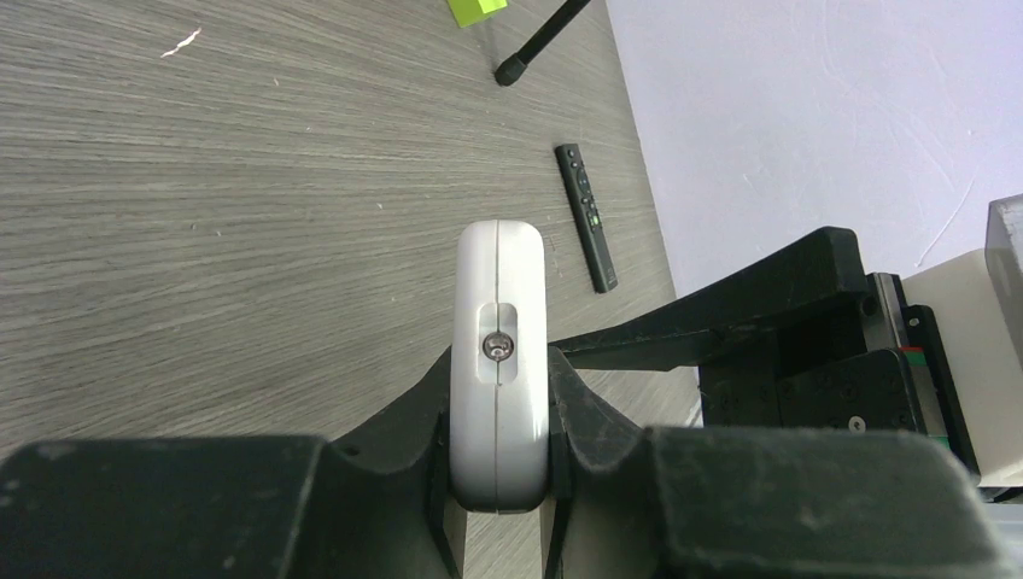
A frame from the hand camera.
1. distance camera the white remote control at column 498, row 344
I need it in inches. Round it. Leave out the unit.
4
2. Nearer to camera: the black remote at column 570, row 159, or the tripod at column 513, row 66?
tripod
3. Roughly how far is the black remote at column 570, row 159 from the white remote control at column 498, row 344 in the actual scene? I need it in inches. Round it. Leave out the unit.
17
